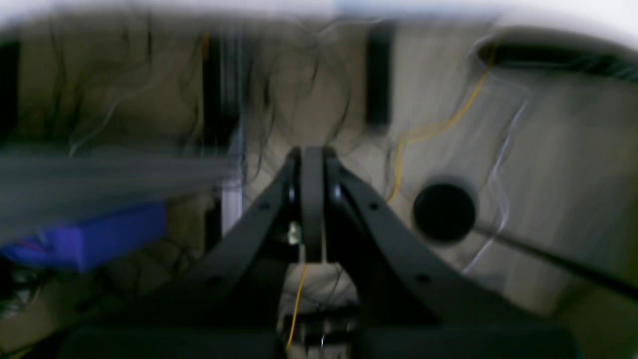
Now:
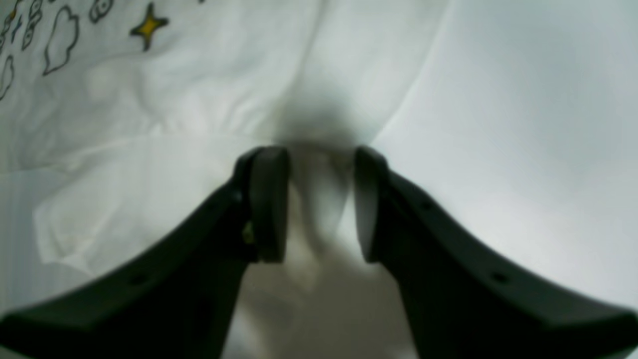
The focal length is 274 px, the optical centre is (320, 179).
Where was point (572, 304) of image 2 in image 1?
on the gripper
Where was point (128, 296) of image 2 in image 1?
on the gripper
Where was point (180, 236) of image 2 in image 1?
on the gripper
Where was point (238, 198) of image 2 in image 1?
on the gripper
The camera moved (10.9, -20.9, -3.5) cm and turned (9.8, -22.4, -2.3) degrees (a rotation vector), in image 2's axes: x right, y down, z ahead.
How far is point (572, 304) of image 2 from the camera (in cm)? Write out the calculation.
Same point in image 1: it moves with the camera, so can't triangulate
Depth ≈ 4.7 cm
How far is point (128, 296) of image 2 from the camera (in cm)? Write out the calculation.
Same point in image 1: it moves with the camera, so can't triangulate
Depth ≈ 5.0 cm
